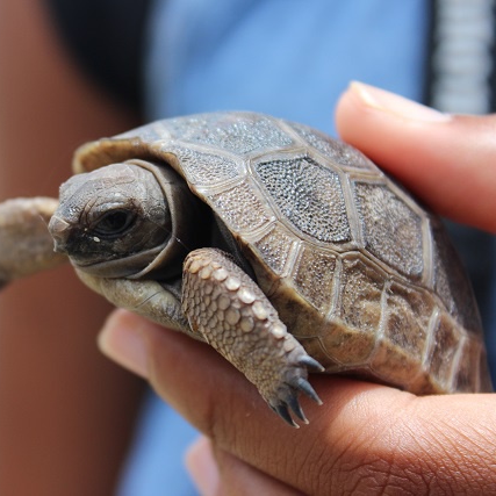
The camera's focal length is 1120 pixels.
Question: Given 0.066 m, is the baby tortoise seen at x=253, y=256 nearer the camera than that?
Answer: No

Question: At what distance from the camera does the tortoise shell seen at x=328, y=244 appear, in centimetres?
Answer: ~13.7 cm

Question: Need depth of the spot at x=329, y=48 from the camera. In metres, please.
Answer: ~0.177 m

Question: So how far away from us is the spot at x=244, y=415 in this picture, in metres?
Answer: ~0.142 m

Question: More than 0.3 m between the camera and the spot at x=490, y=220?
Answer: No

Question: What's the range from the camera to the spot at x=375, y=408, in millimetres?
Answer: ~136 mm

